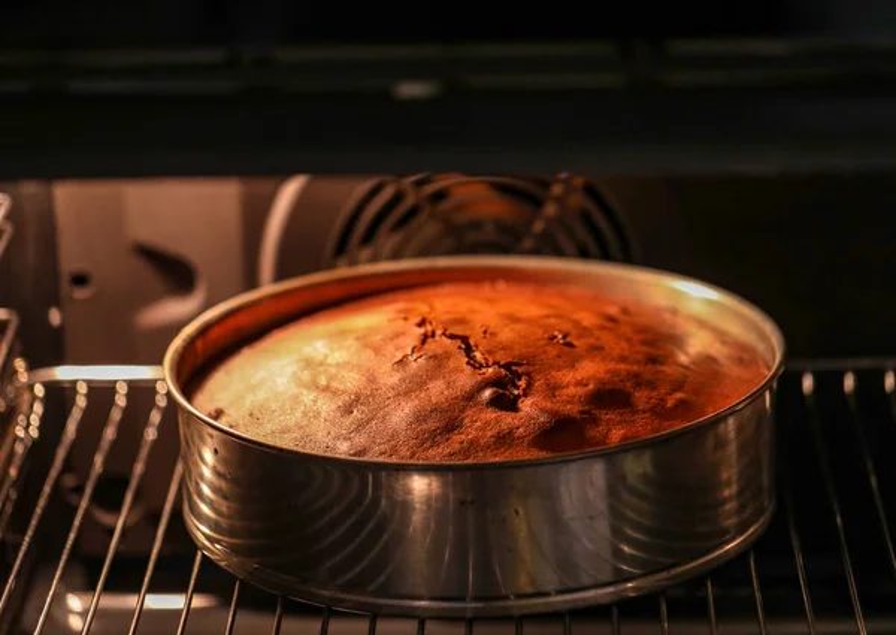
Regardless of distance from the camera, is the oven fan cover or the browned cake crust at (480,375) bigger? the browned cake crust
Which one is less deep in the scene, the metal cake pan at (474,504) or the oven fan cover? the metal cake pan
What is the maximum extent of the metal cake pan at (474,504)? about 9 in
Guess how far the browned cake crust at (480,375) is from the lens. about 34 in
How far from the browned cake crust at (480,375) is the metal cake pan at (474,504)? about 4 in
